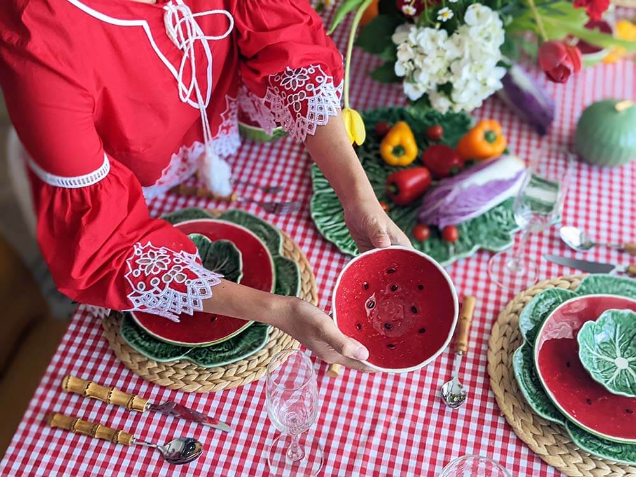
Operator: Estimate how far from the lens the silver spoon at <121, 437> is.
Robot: about 1.3 metres
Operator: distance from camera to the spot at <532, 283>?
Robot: about 1.5 metres
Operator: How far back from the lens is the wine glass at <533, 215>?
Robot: about 1.5 metres
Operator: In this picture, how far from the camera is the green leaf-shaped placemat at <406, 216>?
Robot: about 1.5 metres
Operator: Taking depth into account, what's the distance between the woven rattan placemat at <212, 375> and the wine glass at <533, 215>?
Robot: about 0.5 metres
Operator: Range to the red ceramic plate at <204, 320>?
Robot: about 1.4 metres
